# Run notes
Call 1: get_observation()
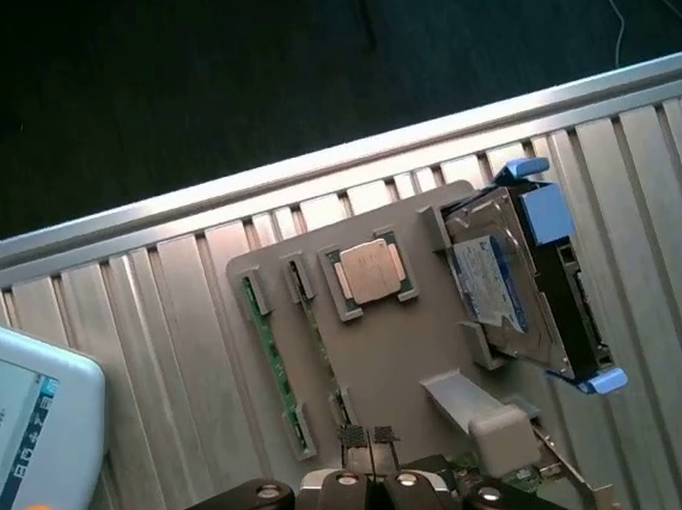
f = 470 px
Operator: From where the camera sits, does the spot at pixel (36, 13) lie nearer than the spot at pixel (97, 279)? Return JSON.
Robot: {"result": false}
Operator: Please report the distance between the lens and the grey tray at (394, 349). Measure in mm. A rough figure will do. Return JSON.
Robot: {"result_mm": 370}
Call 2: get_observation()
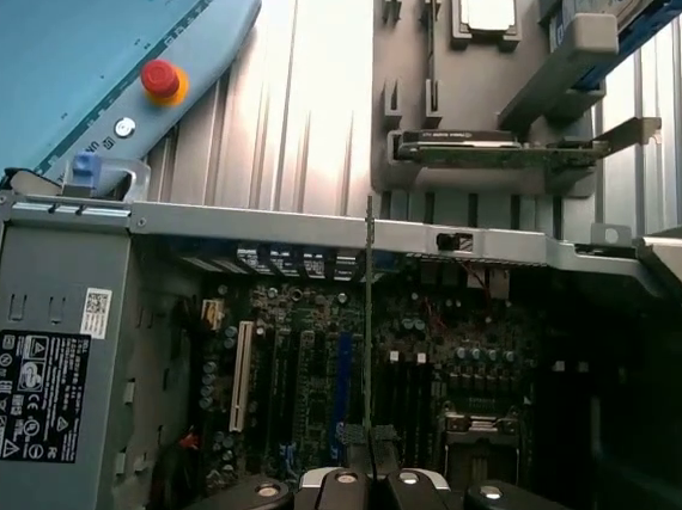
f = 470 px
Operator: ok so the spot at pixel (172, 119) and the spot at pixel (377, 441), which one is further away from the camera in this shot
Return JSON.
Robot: {"result": "spot at pixel (172, 119)"}
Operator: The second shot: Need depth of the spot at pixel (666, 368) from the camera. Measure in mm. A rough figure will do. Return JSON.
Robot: {"result_mm": 303}
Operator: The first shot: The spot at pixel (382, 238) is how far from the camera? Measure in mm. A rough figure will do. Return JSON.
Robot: {"result_mm": 364}
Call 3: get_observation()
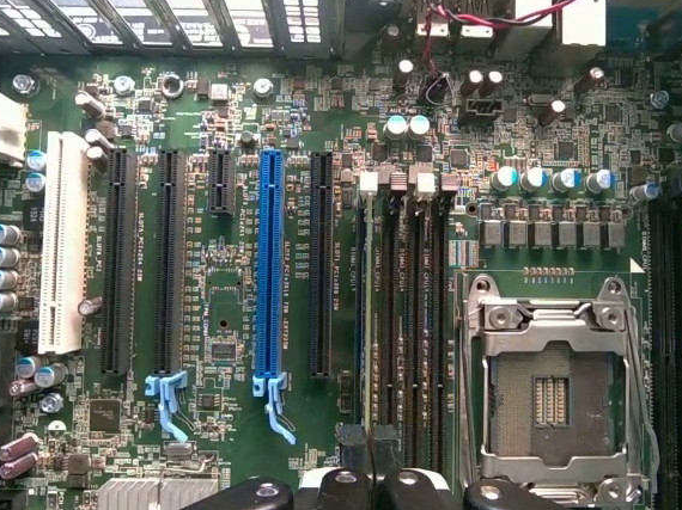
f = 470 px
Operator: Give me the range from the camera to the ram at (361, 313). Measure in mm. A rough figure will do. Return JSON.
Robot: {"result_mm": 194}
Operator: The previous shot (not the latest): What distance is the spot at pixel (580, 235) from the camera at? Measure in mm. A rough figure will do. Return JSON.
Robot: {"result_mm": 429}
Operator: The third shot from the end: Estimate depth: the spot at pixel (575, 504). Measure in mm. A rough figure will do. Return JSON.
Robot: {"result_mm": 375}
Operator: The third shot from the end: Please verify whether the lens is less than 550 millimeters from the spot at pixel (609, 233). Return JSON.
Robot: {"result": true}
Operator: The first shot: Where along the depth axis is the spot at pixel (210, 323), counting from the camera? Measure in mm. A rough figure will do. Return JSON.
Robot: {"result_mm": 376}
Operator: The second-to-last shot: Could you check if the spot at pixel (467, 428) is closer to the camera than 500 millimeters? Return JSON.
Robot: {"result": true}
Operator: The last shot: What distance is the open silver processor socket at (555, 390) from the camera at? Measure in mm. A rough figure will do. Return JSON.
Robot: {"result_mm": 193}
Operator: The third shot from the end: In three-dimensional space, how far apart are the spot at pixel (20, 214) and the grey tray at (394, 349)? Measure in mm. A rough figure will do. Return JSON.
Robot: {"result_mm": 1201}
